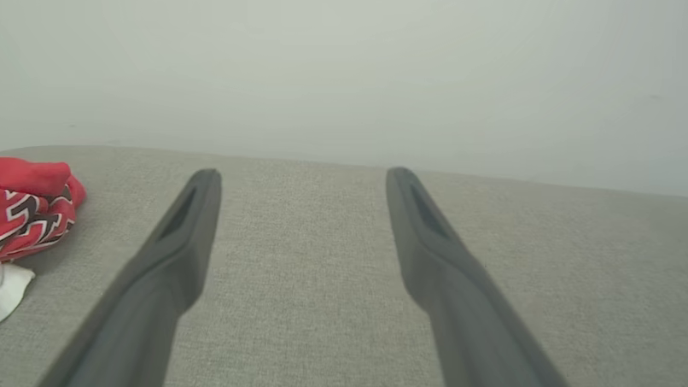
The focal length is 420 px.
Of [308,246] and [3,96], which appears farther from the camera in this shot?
[3,96]

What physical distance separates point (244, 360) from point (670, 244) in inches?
15.58

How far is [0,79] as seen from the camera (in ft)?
1.995

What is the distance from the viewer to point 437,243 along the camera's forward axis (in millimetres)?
82

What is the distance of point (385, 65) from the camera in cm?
61.2

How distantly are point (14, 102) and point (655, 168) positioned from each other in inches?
42.23

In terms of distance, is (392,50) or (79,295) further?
(392,50)

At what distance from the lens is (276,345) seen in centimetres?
26.1

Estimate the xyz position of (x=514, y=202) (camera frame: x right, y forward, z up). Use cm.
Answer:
(17.7, 44.7, -0.8)

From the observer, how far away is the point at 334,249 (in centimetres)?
34.3

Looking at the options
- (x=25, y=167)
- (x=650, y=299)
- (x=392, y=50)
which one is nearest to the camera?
(x=25, y=167)

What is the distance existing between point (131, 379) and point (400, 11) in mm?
596

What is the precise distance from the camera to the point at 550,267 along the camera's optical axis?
351mm

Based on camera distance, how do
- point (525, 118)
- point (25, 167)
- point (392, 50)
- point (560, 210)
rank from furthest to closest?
point (525, 118) → point (392, 50) → point (560, 210) → point (25, 167)

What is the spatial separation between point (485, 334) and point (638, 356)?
0.288m

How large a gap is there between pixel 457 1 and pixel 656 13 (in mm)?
289

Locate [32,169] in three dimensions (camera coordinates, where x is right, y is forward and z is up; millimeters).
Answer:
(-213, 270, 16)

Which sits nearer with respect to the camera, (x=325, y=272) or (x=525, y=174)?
(x=325, y=272)

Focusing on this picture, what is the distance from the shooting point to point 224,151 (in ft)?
2.227

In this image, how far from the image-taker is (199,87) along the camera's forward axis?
624mm

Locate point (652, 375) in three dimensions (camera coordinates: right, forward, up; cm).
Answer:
(19.1, 27.3, -11.3)

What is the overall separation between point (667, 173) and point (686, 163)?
3.3cm

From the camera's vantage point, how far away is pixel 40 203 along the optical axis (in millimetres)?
275
